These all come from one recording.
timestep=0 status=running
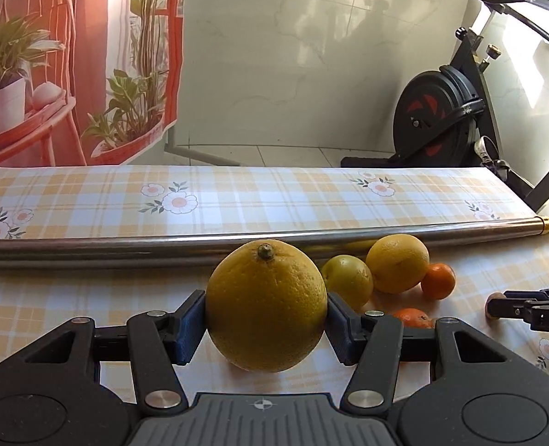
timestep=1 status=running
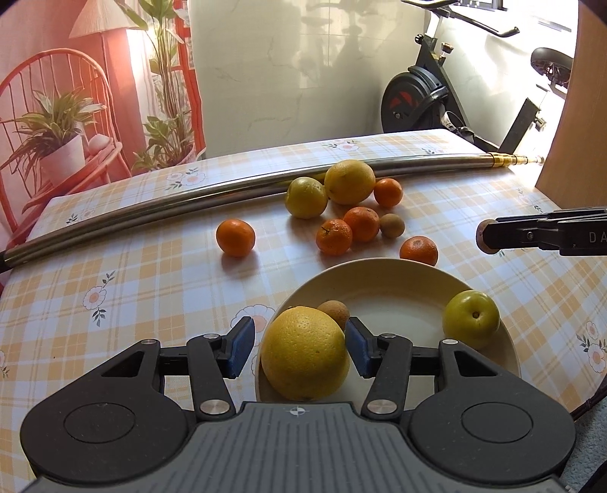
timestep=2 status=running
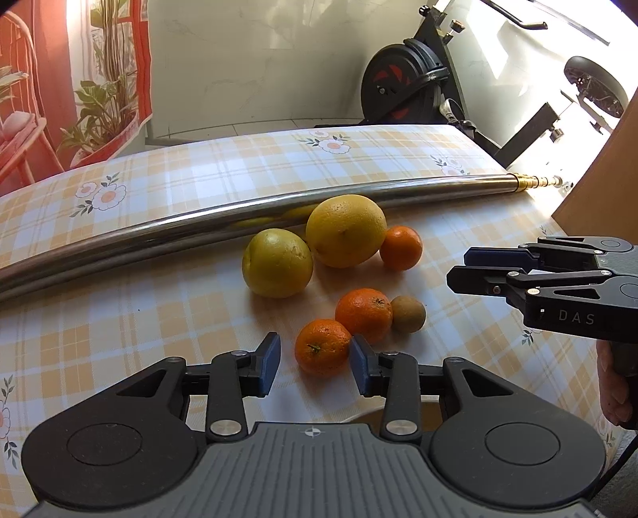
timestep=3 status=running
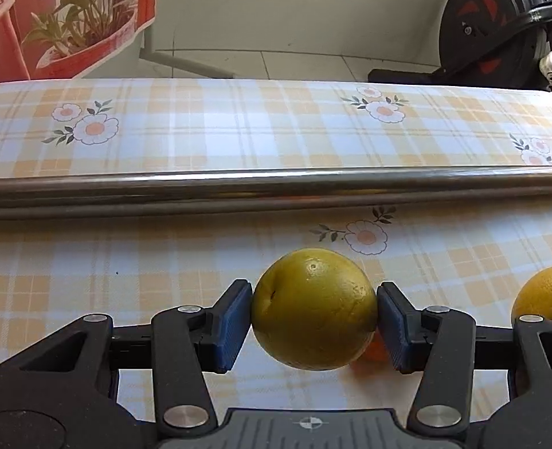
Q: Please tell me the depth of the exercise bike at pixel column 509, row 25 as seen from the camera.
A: The depth is 91.6cm.
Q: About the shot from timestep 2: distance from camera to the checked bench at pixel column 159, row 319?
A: 18.1cm or so.
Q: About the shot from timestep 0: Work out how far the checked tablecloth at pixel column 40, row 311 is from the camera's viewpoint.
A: It's roughly 22.3cm from the lens.
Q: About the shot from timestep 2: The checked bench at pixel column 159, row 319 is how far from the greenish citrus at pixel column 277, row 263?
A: Approximately 9.0cm.
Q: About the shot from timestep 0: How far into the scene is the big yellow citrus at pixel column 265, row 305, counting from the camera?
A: Looks like 11.6cm.
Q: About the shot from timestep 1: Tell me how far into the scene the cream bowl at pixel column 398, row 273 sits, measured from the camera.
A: Its depth is about 23.3cm.
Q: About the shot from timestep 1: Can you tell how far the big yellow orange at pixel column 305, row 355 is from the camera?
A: About 14.2cm.
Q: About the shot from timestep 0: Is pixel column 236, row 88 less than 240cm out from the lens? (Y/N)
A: Y
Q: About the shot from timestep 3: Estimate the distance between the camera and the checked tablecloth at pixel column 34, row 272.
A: It's roughly 23.1cm from the lens.
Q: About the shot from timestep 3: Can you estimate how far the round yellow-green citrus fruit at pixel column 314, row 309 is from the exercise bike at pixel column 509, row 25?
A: Approximately 112.7cm.
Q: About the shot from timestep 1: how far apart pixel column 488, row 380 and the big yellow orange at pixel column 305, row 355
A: Estimated: 9.6cm.
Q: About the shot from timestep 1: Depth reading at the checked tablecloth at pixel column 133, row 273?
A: 25.9cm from the camera.
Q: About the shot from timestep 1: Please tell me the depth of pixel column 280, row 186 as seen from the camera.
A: Looks like 33.8cm.
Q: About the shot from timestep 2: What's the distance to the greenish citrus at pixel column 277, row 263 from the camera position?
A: I'd estimate 18.0cm.
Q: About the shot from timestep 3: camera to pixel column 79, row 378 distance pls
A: Roughly 7.1cm from the viewpoint.
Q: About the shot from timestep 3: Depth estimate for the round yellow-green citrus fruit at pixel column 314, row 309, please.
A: 12.9cm or so.
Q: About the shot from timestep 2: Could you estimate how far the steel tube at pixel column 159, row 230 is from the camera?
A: 19.2cm or so.
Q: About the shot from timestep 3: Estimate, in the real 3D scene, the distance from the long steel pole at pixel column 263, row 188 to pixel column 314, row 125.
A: approx 11.8cm
